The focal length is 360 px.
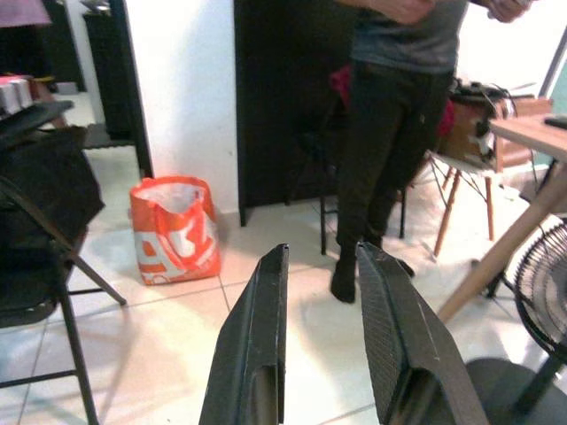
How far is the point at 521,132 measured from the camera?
74.4 cm

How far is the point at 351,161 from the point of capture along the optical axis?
1045 millimetres

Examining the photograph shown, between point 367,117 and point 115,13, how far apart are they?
0.793 m

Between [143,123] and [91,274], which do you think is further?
[143,123]

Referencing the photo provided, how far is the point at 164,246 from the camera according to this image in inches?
44.11

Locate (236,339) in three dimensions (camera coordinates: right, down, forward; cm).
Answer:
(-0.9, 2.7, 7.2)

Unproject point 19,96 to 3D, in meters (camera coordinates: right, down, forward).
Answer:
(-0.539, -0.225, 0.740)

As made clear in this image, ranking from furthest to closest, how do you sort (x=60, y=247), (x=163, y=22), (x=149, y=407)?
(x=163, y=22)
(x=149, y=407)
(x=60, y=247)

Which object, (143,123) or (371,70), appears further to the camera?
(143,123)

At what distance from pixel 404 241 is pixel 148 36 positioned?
119.9cm

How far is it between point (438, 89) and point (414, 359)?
39.95 inches

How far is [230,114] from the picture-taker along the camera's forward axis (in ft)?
4.216

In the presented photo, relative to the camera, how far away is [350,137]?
1.024m

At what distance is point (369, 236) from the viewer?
1281mm

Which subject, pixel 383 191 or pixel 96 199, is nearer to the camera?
pixel 96 199

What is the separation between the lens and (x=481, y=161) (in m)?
1.231

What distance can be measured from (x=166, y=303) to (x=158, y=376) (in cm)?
25.6

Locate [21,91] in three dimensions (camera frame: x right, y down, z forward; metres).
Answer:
(-0.539, -0.235, 0.744)

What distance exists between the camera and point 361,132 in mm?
983

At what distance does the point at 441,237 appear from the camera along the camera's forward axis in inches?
55.53

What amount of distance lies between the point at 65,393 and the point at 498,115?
146.4cm

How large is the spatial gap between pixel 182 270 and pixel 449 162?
1016 millimetres

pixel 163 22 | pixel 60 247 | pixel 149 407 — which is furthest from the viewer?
pixel 163 22
